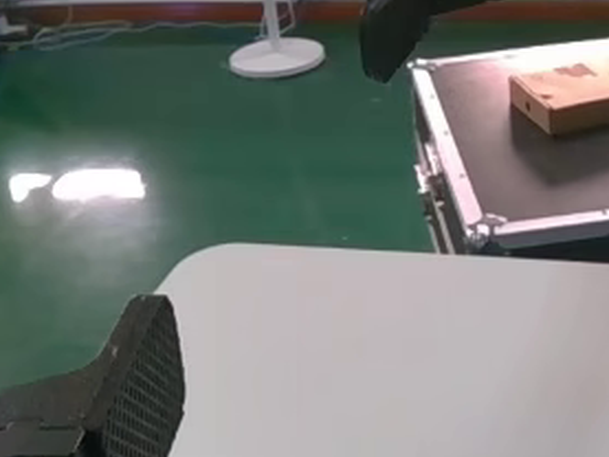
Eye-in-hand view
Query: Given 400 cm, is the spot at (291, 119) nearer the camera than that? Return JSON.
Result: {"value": true}
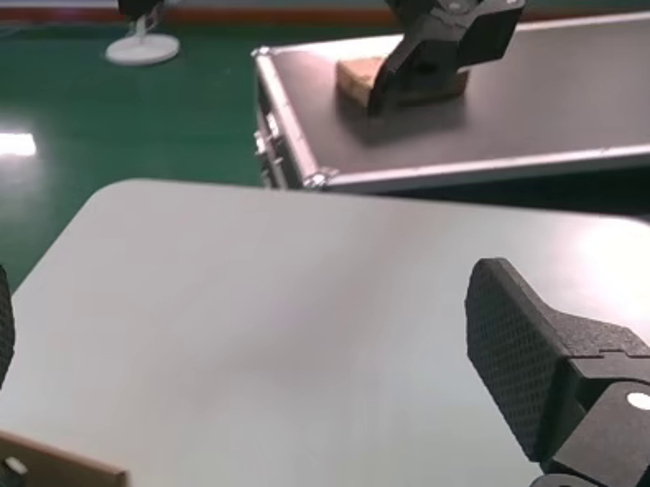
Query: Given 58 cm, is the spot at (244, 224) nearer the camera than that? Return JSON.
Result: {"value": false}
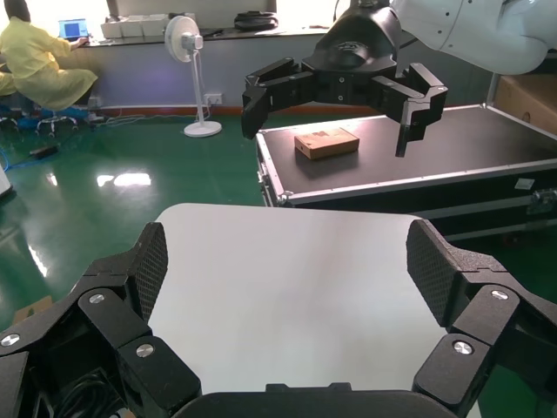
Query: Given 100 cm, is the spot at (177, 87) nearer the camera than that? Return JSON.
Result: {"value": false}
